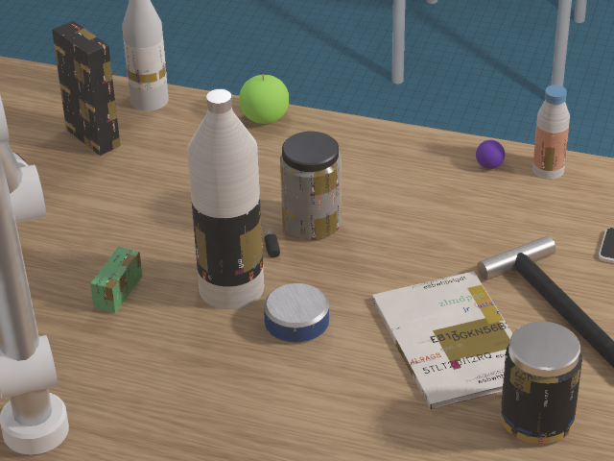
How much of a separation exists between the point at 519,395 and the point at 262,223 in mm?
533

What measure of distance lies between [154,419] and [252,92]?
2.062 feet

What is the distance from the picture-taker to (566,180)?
2283 mm

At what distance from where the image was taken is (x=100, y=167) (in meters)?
2.328

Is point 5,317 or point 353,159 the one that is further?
point 353,159

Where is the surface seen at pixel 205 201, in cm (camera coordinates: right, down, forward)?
(-12.7, -3.7, 197.1)

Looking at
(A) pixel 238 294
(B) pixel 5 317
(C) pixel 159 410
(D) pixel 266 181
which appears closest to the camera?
(B) pixel 5 317

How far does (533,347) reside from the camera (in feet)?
5.997

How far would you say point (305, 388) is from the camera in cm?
196.2

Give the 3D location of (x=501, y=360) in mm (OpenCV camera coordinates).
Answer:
(245, 164, 1980)

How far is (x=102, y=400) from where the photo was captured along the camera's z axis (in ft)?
6.409

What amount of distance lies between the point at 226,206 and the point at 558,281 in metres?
0.472

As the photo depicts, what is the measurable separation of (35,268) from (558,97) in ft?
2.514

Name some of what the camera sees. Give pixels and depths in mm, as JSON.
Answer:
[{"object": "bottle", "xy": [552, 134], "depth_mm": 2235}, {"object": "book", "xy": [448, 337], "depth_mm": 2015}]

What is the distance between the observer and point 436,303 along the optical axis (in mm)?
2065

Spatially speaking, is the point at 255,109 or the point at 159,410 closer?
the point at 159,410

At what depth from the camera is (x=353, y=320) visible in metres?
2.058

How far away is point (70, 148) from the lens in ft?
7.766
